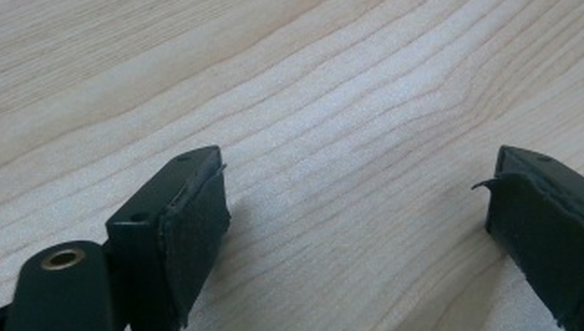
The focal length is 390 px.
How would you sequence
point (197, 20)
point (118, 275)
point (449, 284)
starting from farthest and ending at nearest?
point (197, 20), point (449, 284), point (118, 275)

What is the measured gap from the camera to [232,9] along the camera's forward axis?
0.471 feet

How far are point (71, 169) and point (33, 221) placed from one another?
0.056ft

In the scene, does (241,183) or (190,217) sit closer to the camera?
(190,217)

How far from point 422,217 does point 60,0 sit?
0.482 ft

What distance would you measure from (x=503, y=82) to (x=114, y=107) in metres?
0.12

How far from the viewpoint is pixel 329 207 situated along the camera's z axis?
0.361ft

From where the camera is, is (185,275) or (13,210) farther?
(13,210)

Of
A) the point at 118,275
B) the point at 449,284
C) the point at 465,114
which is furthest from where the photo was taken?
the point at 465,114

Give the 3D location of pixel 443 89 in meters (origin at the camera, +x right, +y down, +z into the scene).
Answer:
(0.050, -0.025, 0.125)

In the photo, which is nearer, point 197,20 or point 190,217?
point 190,217

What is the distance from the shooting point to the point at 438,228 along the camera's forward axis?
0.10 meters

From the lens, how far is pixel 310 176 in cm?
11.4

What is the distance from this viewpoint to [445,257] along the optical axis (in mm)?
101

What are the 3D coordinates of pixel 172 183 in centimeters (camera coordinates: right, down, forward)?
(-2.3, 0.4, 7.8)

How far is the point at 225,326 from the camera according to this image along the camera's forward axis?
0.324ft

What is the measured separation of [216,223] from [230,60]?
0.216 feet

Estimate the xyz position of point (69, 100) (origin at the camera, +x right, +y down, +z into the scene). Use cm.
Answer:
(-6.9, -2.0, 12.9)

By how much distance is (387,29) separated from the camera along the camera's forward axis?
0.447 feet

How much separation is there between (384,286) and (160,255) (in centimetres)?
5.9

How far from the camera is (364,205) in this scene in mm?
109

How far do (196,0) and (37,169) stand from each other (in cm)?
7.7

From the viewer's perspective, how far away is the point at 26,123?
126mm
